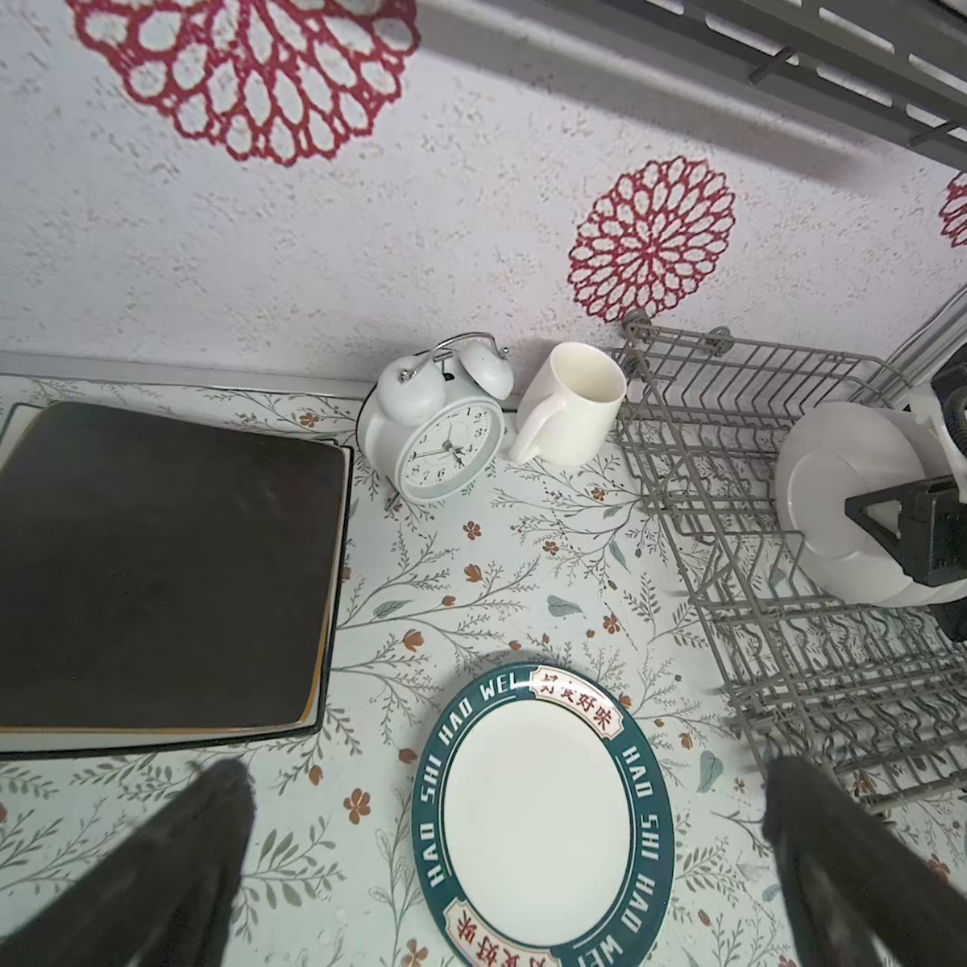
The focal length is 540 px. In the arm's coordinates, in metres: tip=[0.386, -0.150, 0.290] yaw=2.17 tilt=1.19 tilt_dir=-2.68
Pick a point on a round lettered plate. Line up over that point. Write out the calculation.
Round lettered plate: at (543, 823)
Spot straight below the gripper: (370, 906)
Gap right in the image ≈ 0.101 m
Gap up in the image ≈ 0.042 m
Image right, in the arm's axes = (cos(yaw), sin(yaw)) = (cos(2.17), sin(2.17)) = (-0.564, 0.826)
Image up, in the arm's axes = (-sin(yaw), cos(yaw)) = (-0.826, -0.564)
Move = gap right × image right + gap up × image up = 0.101 × (-0.564, 0.826) + 0.042 × (-0.826, -0.564) = (-0.092, 0.060) m
New position = tip + move = (0.386, -0.150) + (-0.092, 0.060) = (0.294, -0.090) m
Length of the move = √((-0.092)² + 0.060²) = 0.110 m
Lined up to begin with (within 0.02 m)? 0.110 ≥ 0.02, so no
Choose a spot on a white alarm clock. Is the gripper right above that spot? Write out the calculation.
White alarm clock: at (430, 417)
Spot straight below the gripper: (370, 906)
Gap right in the image ≈ -0.014 m (measured parallel to the ground, though from here the point appears right of the landing spot)
Gap up in the image ≈ 0.240 m
Image right, in the arm's axes = (cos(yaw), sin(yaw)) = (cos(2.17), sin(2.17)) = (-0.564, 0.826)
Image up, in the arm's axes = (-sin(yaw), cos(yaw)) = (-0.826, -0.564)
Move = gap right × image right + gap up × image up = -0.014 × (-0.564, 0.826) + 0.240 × (-0.826, -0.564) = (-0.190, -0.147) m
New position = tip + move = (0.386, -0.150) + (-0.190, -0.147) = (0.196, -0.297) m
Length of the move = √((-0.190)² + (-0.147)²) = 0.240 m
Lined up (within 0.02 m)? 0.240 ≥ 0.02, so no
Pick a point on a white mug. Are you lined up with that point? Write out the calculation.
White mug: at (570, 404)
Spot straight below the gripper: (370, 906)
Gap right in the image ≈ 0.105 m
Gap up in the image ≈ 0.328 m
Image right, in the arm's axes = (cos(yaw), sin(yaw)) = (cos(2.17), sin(2.17)) = (-0.564, 0.826)
Image up, in the arm's axes = (-sin(yaw), cos(yaw)) = (-0.826, -0.564)
Move = gap right × image right + gap up × image up = 0.105 × (-0.564, 0.826) + 0.328 × (-0.826, -0.564) = (-0.330, -0.098) m
New position = tip + move = (0.386, -0.150) + (-0.330, -0.098) = (0.056, -0.248) m
Length of the move = √((-0.330)² + (-0.098)²) = 0.344 m
Lined up (within 0.02 m)? 0.344 ≥ 0.02, so no
